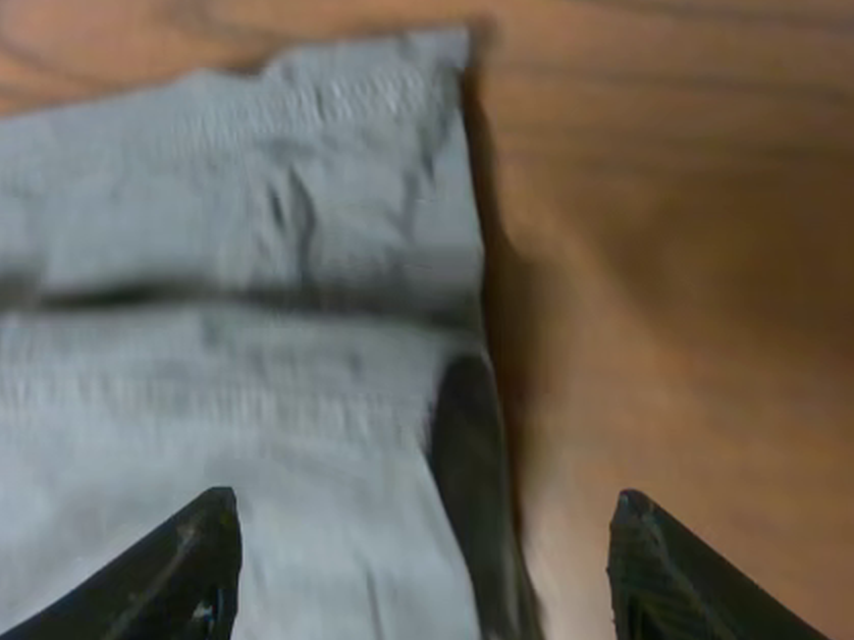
[request] Compute the depth of the grey cloth at (13,414) in camera coordinates. I need it in inches. Just the number.
[reply] 9.0
[request] Relative to my gripper, is the grey cloth at (13,414) on the left or the right?
[reply] left
